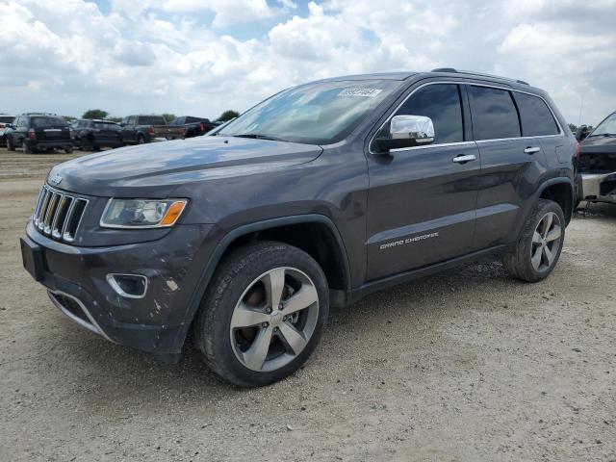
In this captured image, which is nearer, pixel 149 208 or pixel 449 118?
pixel 149 208

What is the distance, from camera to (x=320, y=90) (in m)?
4.12

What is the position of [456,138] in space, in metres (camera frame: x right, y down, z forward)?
(1.09, -0.68, 4.04)

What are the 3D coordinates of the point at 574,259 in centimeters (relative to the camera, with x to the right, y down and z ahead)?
(287, 31, 595)

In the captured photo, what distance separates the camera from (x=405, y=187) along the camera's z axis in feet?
11.6

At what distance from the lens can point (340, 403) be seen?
293 cm

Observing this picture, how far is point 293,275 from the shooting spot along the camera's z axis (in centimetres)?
307

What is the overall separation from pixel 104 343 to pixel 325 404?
1.60 m

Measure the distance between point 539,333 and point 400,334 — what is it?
977 mm

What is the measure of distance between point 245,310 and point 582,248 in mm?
5034

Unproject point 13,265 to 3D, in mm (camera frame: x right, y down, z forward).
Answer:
(-2838, 330, 5320)

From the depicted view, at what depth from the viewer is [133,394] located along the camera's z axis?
9.91 ft

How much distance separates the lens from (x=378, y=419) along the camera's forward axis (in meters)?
2.79

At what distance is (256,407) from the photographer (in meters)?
2.90

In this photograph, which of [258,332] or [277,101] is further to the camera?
[277,101]

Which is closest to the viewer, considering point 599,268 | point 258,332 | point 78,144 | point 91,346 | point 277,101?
point 258,332

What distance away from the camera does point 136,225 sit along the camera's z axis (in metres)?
2.62

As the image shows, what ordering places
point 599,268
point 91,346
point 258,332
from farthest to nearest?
point 599,268, point 91,346, point 258,332

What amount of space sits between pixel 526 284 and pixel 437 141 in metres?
1.91

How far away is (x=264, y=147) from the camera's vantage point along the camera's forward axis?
3.27 metres

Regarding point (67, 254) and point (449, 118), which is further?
point (449, 118)

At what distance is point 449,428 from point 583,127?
8.44 m

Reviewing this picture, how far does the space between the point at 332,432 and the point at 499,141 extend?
2785mm
